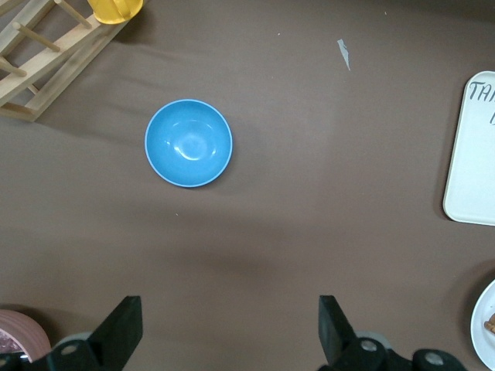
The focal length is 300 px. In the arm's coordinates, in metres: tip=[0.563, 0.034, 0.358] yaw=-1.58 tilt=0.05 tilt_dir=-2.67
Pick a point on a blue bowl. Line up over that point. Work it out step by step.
Blue bowl: at (188, 138)
Spot straight below the gripper: (239, 197)
Error right in the image ≈ -0.082 m
Error up in the image ≈ 0.102 m
Image right, in the arm's axes = (cos(yaw), sin(yaw)) = (cos(-1.58), sin(-1.58)) = (-0.009, -1.000)
Image up, in the arm's axes = (-sin(yaw), cos(yaw)) = (1.000, -0.009)
Move = error right × image right + error up × image up = -0.082 × (-0.009, -1.000) + 0.102 × (1.000, -0.009) = (0.103, 0.081) m
Goal = tip + move = (0.563, 0.034) + (0.103, 0.081) = (0.666, 0.115) m
Distance to move = √(0.103² + 0.081²) = 0.131 m
Lined up already (within 0.02 m)? 0.131 ≥ 0.02, so no
